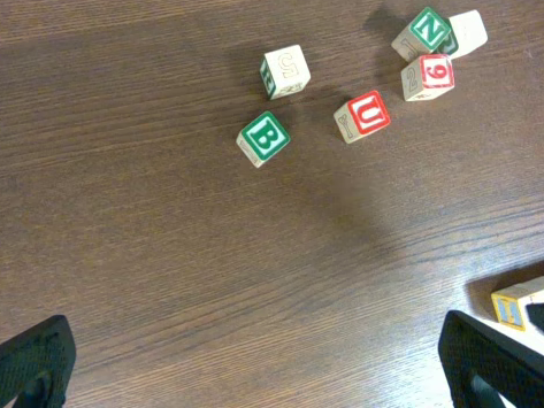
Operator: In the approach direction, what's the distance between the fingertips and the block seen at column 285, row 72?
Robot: 24.3cm.
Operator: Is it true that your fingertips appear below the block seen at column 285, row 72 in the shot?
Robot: Yes.
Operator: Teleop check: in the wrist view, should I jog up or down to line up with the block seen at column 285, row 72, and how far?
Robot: Up by 3.4cm.
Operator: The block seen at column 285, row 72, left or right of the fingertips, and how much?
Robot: Right by 2.1cm.
